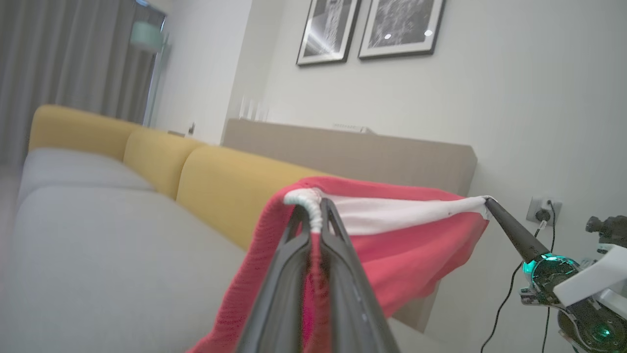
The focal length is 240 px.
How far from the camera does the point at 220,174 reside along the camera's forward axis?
110.8cm

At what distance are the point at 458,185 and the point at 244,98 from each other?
1.528m

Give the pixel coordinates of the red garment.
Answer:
(406,250)

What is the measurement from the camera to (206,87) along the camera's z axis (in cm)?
191.9

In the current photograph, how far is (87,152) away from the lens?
1.799 metres

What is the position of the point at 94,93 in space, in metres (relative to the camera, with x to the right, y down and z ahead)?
(-2.358, -1.005, 2.463)

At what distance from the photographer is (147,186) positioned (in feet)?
4.559

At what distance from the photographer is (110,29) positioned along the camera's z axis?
241.7 centimetres

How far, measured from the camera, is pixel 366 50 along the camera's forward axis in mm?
1334

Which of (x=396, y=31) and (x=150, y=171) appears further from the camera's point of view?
(x=150, y=171)

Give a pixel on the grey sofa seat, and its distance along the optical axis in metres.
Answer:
[98,236], 0.638 metres

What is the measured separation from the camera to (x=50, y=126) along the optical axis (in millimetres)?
1733

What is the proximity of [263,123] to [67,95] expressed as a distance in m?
2.415

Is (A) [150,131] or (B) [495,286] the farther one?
(A) [150,131]

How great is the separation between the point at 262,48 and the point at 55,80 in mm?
2205

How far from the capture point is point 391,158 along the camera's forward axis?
37.17 inches

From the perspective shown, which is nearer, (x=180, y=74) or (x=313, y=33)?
(x=313, y=33)

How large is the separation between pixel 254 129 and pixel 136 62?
90.52 inches

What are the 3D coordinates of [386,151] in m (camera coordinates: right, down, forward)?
(0.291, -0.143, 0.958)
